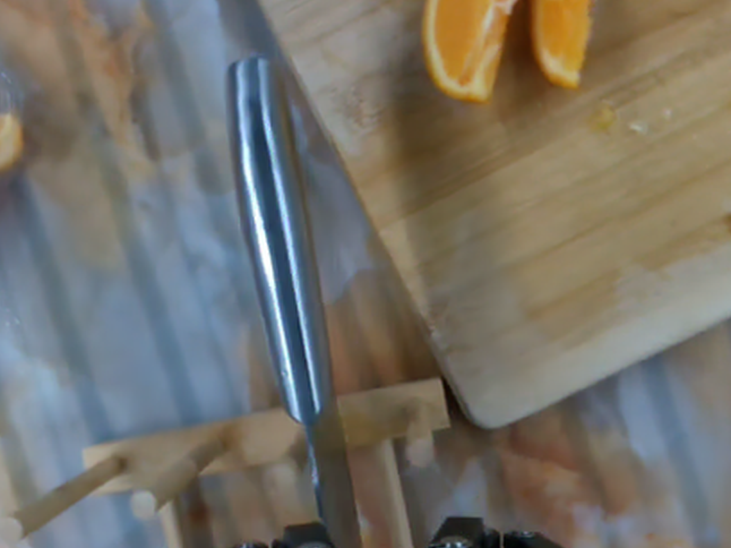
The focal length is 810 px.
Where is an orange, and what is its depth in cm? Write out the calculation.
Location: (461, 49)
Edge pixels: (425, 44), (502, 44)
Size in the image = 502 - 425 = 77 px
Actual size ≈ 3.1 cm
Distance from the camera = focal length * actual size / size in the image = 810 * 3.1 / 77 = 32.6 cm
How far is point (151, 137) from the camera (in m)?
0.355
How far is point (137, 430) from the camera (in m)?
0.361
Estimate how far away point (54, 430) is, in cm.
36.2
